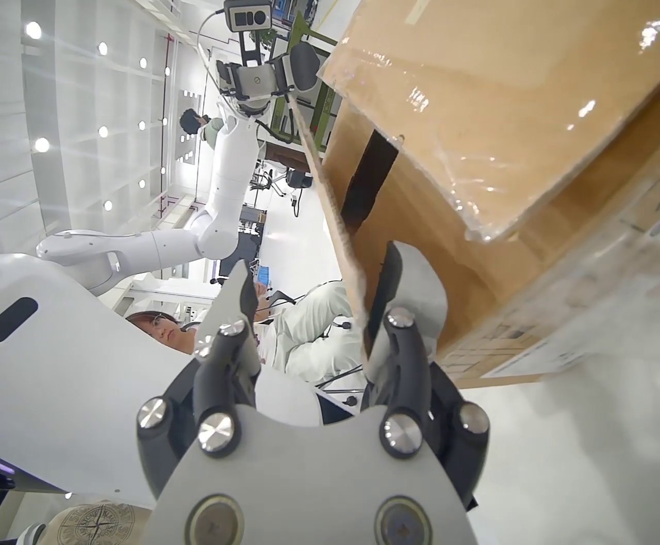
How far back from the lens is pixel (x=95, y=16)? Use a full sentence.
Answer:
From the lens, pixel (x=95, y=16) is about 357 cm away.
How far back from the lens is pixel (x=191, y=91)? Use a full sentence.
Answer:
From the lens, pixel (x=191, y=91) is about 582 cm away.
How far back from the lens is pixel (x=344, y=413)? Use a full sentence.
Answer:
From the lens, pixel (x=344, y=413) is about 50 cm away.
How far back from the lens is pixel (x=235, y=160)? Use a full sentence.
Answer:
From the lens, pixel (x=235, y=160) is about 50 cm away.
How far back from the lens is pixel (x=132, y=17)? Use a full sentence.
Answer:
From the lens, pixel (x=132, y=17) is about 432 cm away.
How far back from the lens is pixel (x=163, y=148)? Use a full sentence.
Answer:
From the lens, pixel (x=163, y=148) is about 611 cm away.
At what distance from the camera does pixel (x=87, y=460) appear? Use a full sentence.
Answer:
The estimated depth of pixel (x=87, y=460) from the camera is 26 cm.
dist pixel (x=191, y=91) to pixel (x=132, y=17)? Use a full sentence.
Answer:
A straight line from pixel (x=191, y=91) to pixel (x=132, y=17) would be 172 cm long.
